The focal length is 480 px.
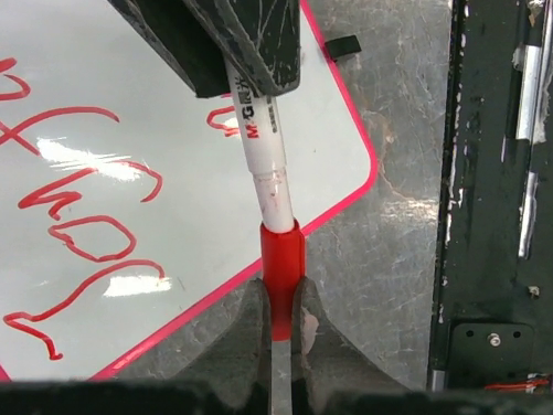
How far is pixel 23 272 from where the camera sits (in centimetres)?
23.5

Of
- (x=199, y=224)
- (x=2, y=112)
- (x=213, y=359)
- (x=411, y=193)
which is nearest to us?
(x=213, y=359)

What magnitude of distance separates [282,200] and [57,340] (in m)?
0.174

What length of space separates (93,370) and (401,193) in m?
0.264

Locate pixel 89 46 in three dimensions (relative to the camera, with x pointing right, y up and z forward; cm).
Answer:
(-10.0, 8.6, 26.3)

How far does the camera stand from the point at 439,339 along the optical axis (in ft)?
1.367

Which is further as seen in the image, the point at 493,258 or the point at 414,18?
the point at 493,258

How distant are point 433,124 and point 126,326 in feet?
0.889

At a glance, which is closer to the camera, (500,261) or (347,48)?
(347,48)

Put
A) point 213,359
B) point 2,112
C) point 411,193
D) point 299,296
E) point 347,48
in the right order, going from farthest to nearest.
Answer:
1. point 411,193
2. point 347,48
3. point 2,112
4. point 299,296
5. point 213,359

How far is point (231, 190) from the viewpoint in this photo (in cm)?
29.7

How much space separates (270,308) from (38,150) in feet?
0.605

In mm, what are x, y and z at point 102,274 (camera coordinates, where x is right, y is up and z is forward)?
(-92, -35, 253)

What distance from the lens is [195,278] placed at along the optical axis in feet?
0.915

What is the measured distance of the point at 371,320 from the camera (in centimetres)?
41.8

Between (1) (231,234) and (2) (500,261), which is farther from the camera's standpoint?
(2) (500,261)

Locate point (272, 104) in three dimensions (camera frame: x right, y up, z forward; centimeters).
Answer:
(-0.1, 2.4, 11.2)

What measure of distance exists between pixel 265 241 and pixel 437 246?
11.98 inches

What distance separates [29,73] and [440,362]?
15.21 inches

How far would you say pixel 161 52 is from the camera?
100mm

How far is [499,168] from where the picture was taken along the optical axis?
378 mm

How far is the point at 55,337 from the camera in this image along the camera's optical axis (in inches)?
9.37

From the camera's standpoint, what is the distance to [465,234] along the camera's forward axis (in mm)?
393
